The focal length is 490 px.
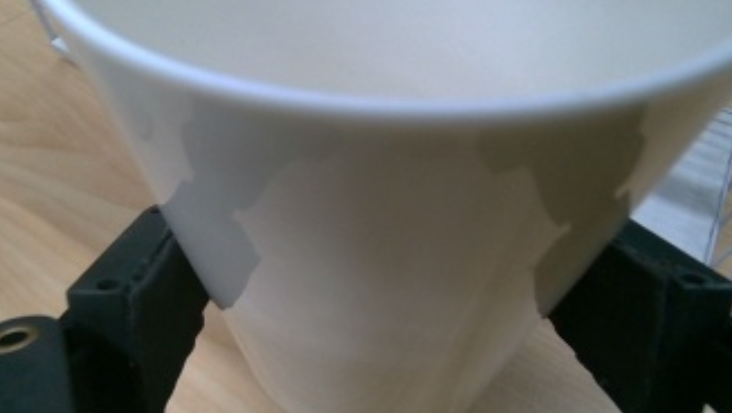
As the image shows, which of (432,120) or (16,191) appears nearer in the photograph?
(432,120)

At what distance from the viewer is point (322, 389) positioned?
8.1 cm

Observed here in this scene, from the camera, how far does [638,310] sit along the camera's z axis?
0.244ft

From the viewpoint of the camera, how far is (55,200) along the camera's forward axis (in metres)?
0.25

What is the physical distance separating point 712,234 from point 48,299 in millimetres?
296

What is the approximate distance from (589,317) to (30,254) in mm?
248

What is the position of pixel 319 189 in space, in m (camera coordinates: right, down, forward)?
(-0.004, -0.001, 0.040)

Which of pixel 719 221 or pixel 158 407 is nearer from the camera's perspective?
pixel 158 407

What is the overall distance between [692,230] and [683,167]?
0.04m

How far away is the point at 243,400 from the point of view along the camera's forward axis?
0.19 meters

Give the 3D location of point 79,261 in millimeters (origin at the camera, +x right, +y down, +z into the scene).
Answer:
(-138, 27, 226)

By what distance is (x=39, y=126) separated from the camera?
0.925 feet

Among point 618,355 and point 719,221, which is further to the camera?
point 719,221

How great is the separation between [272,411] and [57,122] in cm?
22.3

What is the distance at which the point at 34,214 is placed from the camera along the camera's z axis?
9.56 inches

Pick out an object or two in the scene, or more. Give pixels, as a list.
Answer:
- white cup (391, 288)

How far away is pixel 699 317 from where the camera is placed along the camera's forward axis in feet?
0.23

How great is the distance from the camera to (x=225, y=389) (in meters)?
0.19
